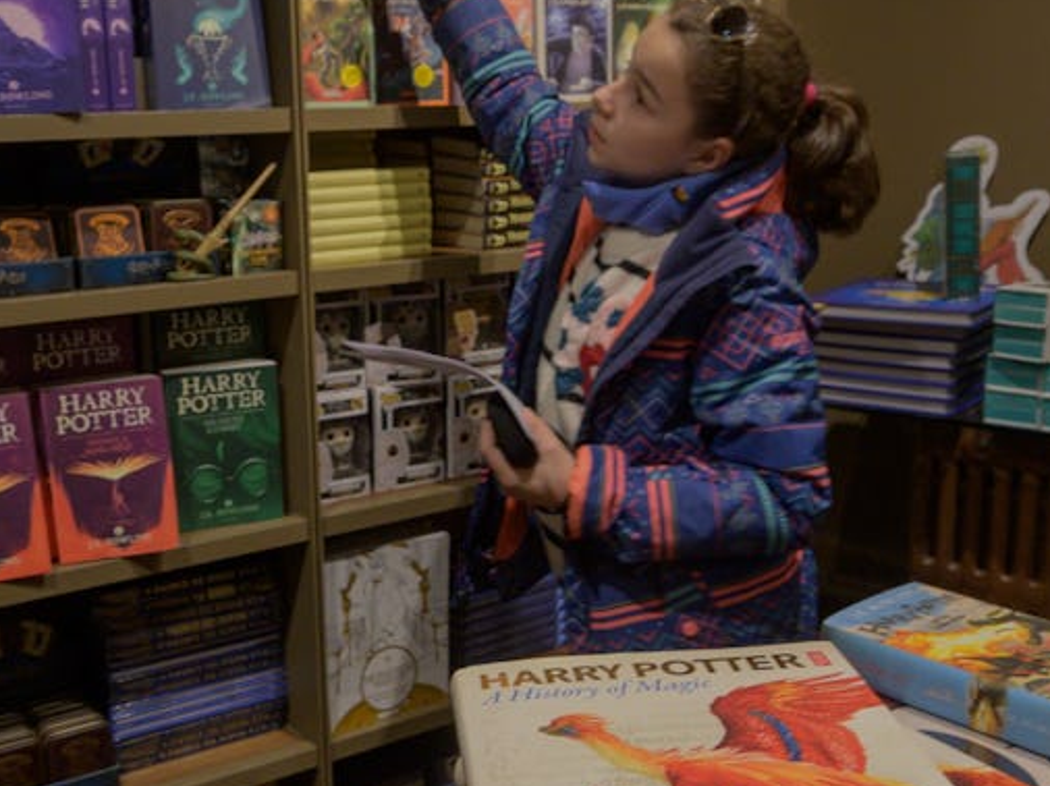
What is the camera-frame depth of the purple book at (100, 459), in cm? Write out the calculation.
Edges: (97, 380), (121, 558)
Actual span parallel to the image plane: about 26.9 cm
Apparent span = sqrt((121 - 97)^2 + (558 - 380)^2) = 180 px
Focal length: about 1280 px
Depth = focal length * actual span / apparent span = 1280 * 26.9 / 180 = 191.3 cm
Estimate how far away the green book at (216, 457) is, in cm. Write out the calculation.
Edges: (218, 363), (238, 526)
Actual span parallel to the image plane: about 26.1 cm
Apparent span = sqrt((238 - 218)^2 + (526 - 363)^2) = 164 px
Depth = focal length * actual span / apparent span = 1280 * 26.1 / 164 = 203.7 cm
